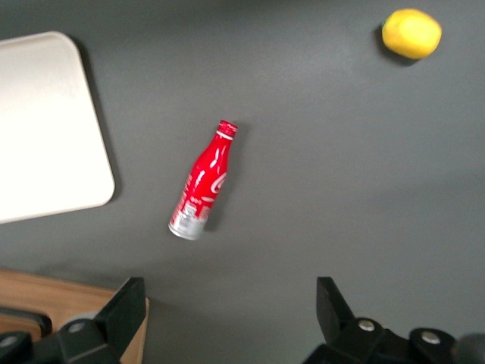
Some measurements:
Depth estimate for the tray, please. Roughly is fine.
0.46 meters

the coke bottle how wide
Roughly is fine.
0.05 meters

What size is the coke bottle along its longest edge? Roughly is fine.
0.19 meters

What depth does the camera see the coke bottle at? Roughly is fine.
0.43 meters

